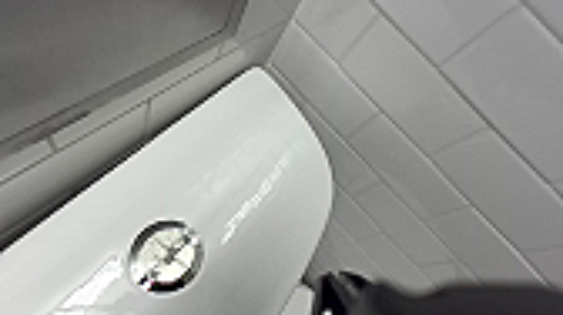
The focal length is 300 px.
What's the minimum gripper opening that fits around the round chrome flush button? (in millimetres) roughly 61 millimeters
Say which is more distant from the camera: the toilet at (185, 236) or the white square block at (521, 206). the white square block
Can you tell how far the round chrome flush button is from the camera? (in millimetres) roughly 274 millimeters
